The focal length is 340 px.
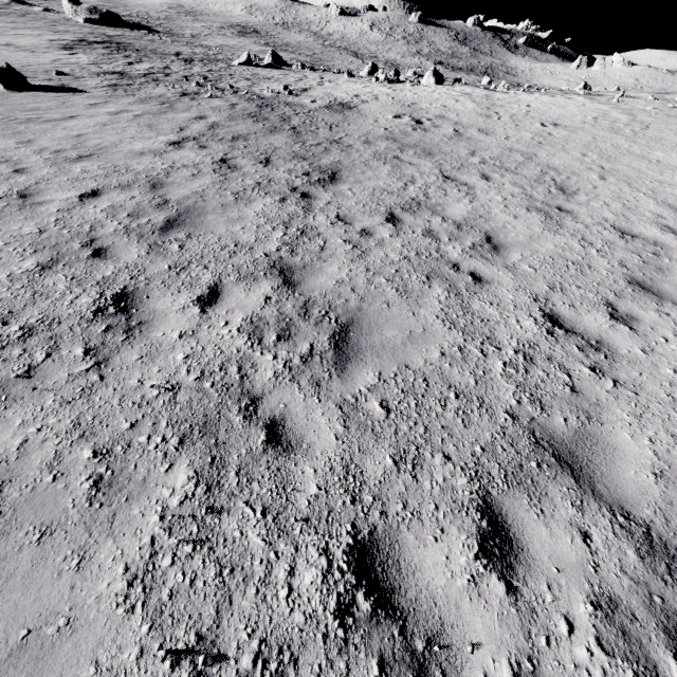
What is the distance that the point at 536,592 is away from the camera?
8.02ft

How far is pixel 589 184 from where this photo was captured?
8961 mm

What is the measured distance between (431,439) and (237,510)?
184cm

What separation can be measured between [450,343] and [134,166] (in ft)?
26.1

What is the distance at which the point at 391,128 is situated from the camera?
12.8 m

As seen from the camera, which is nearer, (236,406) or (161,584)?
(161,584)

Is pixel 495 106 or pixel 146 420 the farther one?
pixel 495 106

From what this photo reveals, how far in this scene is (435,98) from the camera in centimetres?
1866

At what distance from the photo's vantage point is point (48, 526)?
249 cm

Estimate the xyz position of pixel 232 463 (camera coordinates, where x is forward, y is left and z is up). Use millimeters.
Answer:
(2945, 925, -1091)

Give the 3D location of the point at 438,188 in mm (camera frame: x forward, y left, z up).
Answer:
(8344, -2464, 3690)

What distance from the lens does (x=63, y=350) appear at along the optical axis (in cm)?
365

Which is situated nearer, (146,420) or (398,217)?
(146,420)

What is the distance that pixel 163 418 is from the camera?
10.5 feet

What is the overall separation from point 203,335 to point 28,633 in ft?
8.82

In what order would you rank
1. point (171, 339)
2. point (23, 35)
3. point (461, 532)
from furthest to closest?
1. point (23, 35)
2. point (171, 339)
3. point (461, 532)

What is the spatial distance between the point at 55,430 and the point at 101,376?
0.63 meters

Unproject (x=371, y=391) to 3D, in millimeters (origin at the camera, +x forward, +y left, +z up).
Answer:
(3625, -357, -572)

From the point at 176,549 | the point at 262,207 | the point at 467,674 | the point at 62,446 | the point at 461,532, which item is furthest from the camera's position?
the point at 262,207

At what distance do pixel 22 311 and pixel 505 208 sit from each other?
871cm

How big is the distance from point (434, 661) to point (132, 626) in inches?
75.7

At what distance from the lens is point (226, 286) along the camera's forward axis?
15.6ft

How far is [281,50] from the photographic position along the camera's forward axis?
50.9 m
